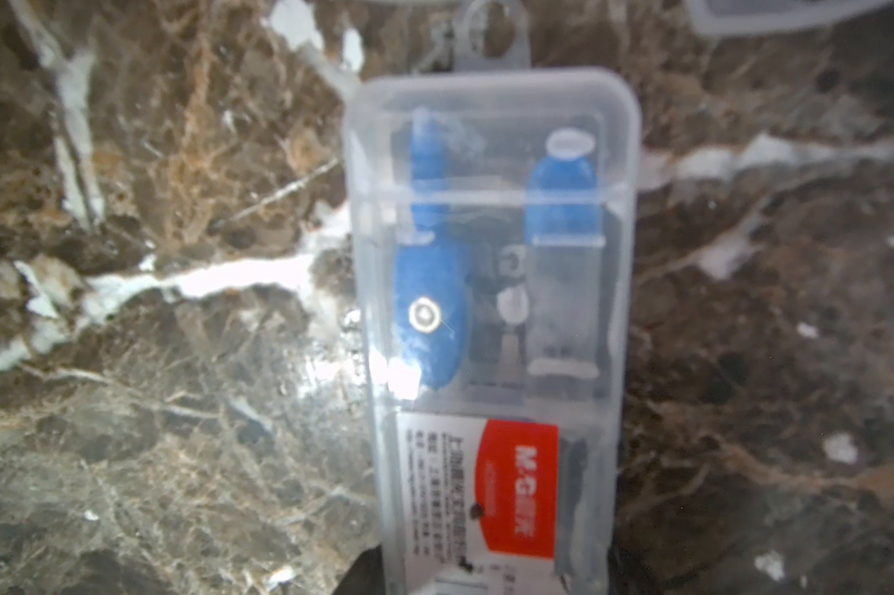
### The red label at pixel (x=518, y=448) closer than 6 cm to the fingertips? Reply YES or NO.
YES

